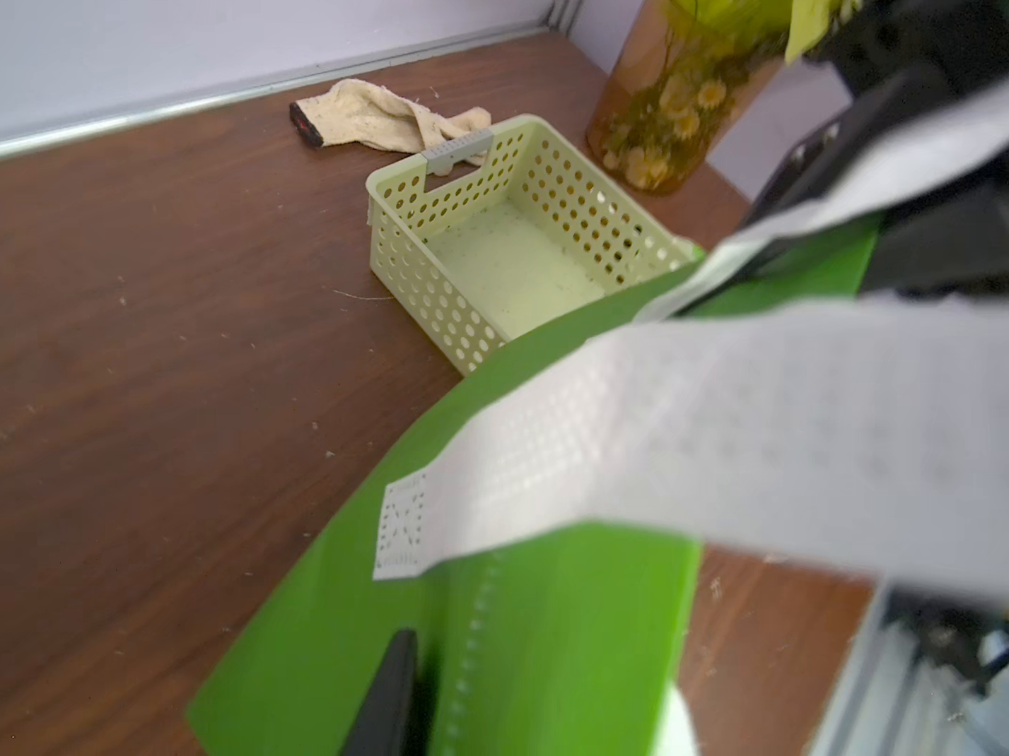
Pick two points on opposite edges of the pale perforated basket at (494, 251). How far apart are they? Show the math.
Real size ~ 22.5 cm
Edge pixels: (388, 289), (608, 178)
Size in the image = sqrt((608 - 388)**2 + (289 - 178)**2) = 246 px
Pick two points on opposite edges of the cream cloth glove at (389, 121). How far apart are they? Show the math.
Real size ~ 6.0 cm
Edge pixels: (388, 150), (392, 92)
Size in the image = sqrt((392 - 388)**2 + (150 - 92)**2) = 58 px
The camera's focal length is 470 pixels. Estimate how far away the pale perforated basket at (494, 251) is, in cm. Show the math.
Depth = focal length * real size / size in the image = 470 * 22.5 / 246 = 43.0 cm
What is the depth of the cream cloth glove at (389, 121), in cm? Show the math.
Depth = focal length * real size / size in the image = 470 * 6.0 / 58 = 48.6 cm
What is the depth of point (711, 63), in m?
0.474
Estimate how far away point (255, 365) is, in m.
0.356
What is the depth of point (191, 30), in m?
0.450
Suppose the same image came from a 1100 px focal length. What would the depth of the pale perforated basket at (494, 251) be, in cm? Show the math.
Depth = focal length * real size / size in the image = 1100 * 22.5 / 246 = 100.6 cm
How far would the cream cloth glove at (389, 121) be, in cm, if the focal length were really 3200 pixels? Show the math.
Depth = focal length * real size / size in the image = 3200 * 6.0 / 58 = 331.0 cm
